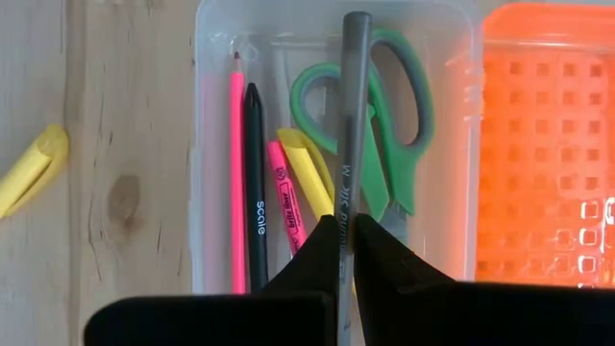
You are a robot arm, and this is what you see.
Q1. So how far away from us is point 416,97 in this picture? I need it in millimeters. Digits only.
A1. 172

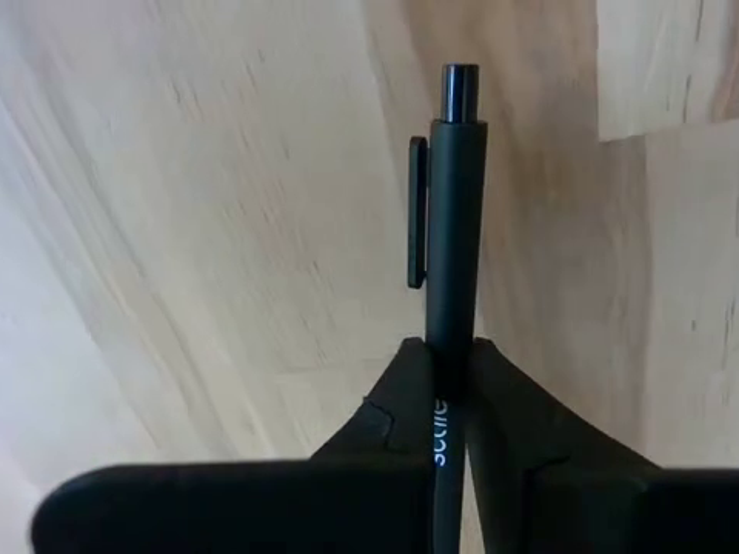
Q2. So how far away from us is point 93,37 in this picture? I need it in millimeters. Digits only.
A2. 102

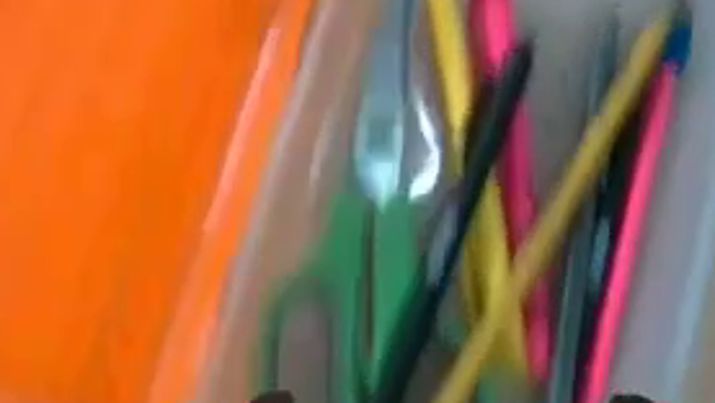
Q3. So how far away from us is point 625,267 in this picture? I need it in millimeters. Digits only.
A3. 269

